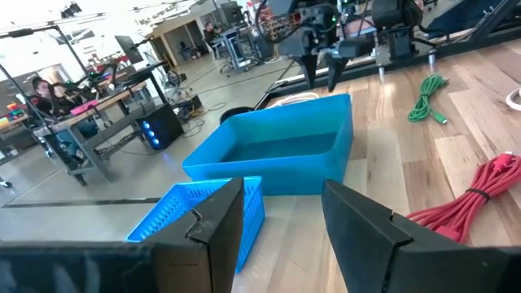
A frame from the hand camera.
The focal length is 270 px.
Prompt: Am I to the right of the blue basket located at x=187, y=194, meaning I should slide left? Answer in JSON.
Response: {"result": true}

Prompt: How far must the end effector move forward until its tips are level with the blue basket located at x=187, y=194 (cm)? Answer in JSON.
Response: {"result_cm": 24}

